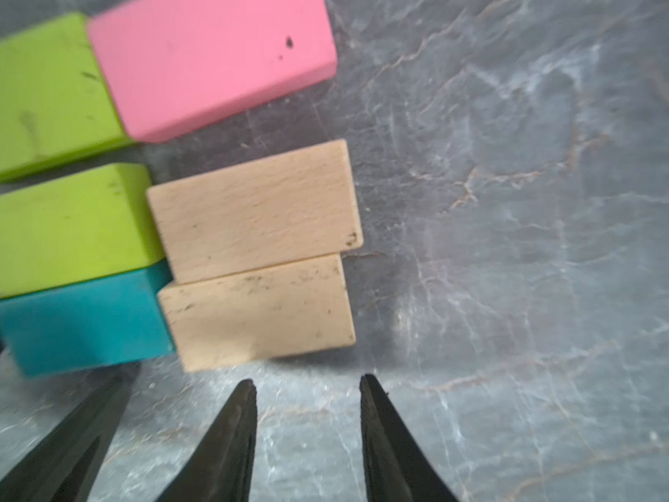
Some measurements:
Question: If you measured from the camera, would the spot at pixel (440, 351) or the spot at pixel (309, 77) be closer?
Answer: spot at pixel (309, 77)

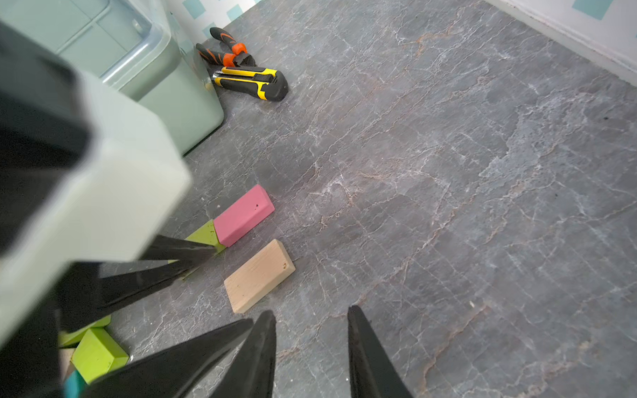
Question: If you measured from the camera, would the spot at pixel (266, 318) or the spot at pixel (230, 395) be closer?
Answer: spot at pixel (230, 395)

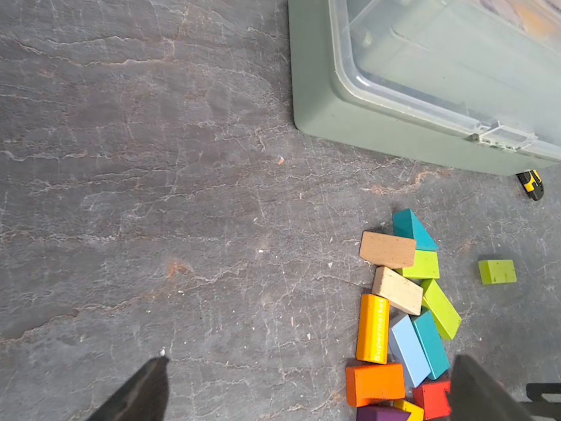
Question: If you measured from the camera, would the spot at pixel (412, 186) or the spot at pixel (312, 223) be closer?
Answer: spot at pixel (312, 223)

